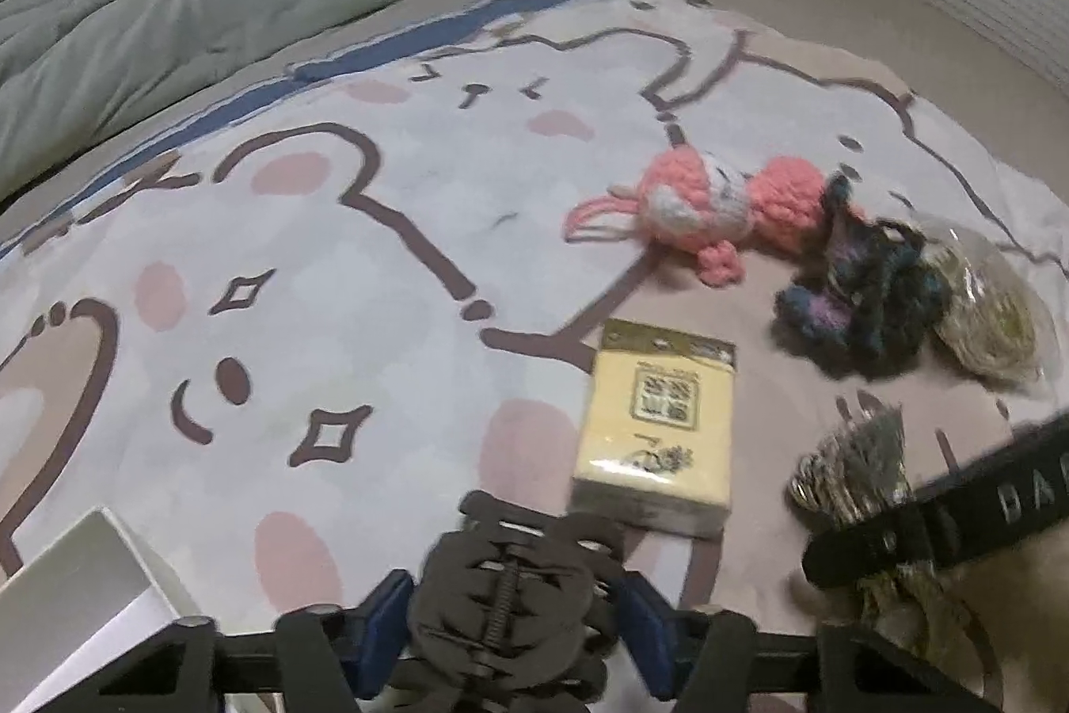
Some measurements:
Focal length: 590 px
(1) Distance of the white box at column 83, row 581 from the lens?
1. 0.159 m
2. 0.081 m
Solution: 1
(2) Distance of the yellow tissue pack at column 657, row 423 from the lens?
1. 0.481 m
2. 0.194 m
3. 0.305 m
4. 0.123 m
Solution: 2
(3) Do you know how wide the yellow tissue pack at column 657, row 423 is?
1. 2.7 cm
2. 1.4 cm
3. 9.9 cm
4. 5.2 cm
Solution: 4
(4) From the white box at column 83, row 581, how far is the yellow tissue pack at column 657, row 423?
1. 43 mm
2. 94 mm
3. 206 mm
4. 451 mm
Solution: 3
